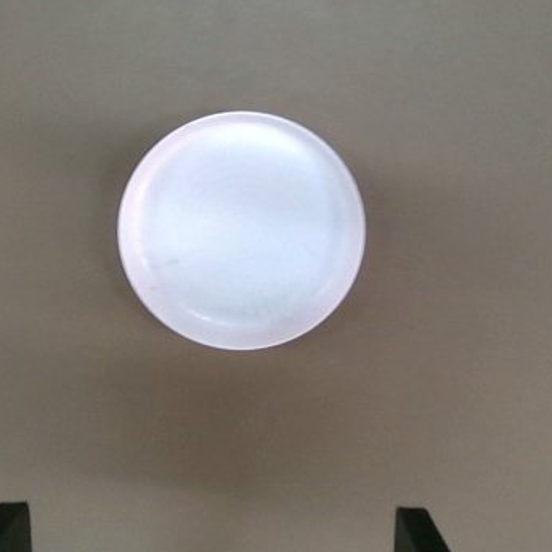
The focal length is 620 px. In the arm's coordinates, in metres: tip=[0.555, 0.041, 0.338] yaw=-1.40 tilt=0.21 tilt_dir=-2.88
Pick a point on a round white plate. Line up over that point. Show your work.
Round white plate: at (243, 220)
Spot straight below the gripper: (231, 234)
Error right in the picture ≈ 0.009 m
Error up in the picture ≈ 0.012 m
Picture right, in the arm's axes = (cos(yaw), sin(yaw)) = (cos(-1.40), sin(-1.40)) = (0.170, -0.985)
Picture up, in the arm's axes = (-sin(yaw), cos(yaw)) = (0.985, 0.170)
Move = error right × picture right + error up × picture up = 0.009 × (0.170, -0.985) + 0.012 × (0.985, 0.170) = (0.013, -0.007) m
Target = tip + move = (0.555, 0.041) + (0.013, -0.007) = (0.568, 0.034) m
Length of the move = √(0.013² + (-0.007)²) = 0.015 m
Lined up to begin with (within 0.02 m)? 0.015 < 0.02, so yes
